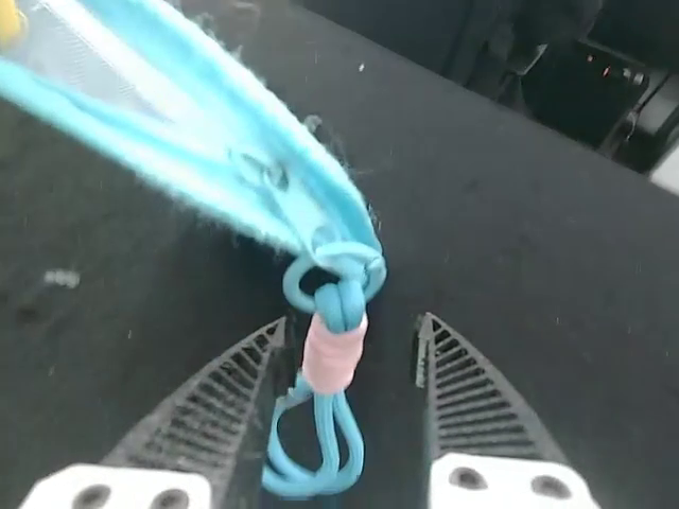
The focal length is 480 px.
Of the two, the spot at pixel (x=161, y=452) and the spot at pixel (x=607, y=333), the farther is the spot at pixel (x=607, y=333).
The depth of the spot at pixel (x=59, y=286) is 23 centimeters.
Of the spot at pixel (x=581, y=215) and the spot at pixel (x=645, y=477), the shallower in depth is the spot at pixel (x=645, y=477).
